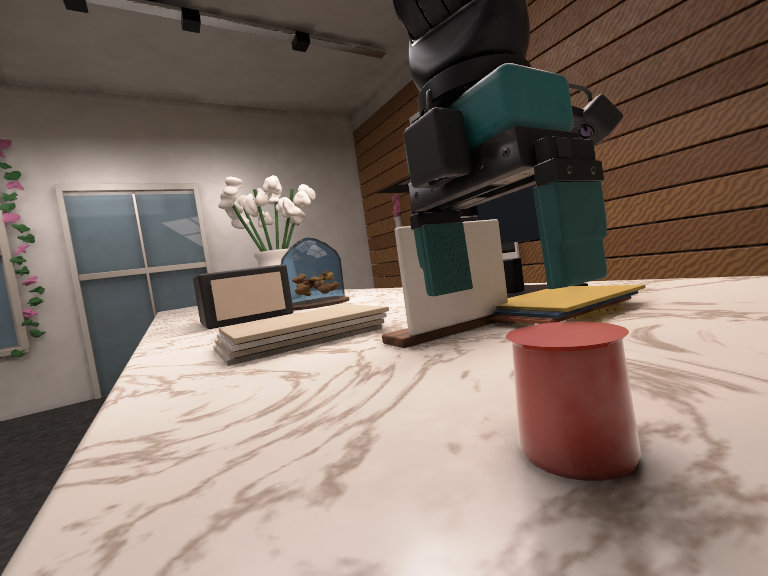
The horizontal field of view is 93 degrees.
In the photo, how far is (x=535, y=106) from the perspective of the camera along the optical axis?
0.609 feet

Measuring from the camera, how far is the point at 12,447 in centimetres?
301.1

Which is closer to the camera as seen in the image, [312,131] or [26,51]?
[26,51]

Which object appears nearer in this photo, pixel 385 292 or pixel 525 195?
pixel 525 195

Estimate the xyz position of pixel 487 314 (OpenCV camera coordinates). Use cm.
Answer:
(21.6, 5.5, 76.7)

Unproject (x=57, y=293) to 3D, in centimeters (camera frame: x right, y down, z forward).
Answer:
(-361.2, 6.1, 406.9)

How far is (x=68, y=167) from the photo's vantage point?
413.6 centimetres

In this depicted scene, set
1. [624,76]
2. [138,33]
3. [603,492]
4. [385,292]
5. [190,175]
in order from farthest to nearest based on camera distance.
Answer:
[190,175]
[138,33]
[624,76]
[385,292]
[603,492]

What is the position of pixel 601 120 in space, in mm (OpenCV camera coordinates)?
(149, -114, 251)

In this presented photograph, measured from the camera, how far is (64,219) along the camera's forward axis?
4.05 meters

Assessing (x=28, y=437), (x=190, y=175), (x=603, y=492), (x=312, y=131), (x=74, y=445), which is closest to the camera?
(x=603, y=492)

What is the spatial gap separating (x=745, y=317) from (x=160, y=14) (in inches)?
168.41

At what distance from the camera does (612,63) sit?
8.318 ft

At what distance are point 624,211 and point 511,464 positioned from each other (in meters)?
2.92

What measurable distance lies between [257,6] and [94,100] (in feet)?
8.04

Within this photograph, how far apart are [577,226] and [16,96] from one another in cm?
585.3

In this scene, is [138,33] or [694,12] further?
[138,33]

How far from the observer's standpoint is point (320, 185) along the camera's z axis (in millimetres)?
5650

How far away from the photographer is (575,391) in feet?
0.77

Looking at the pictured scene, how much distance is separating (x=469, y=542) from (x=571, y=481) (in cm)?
8.5

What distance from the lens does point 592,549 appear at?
0.18m

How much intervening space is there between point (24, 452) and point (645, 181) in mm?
4991

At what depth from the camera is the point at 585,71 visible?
8.835 feet
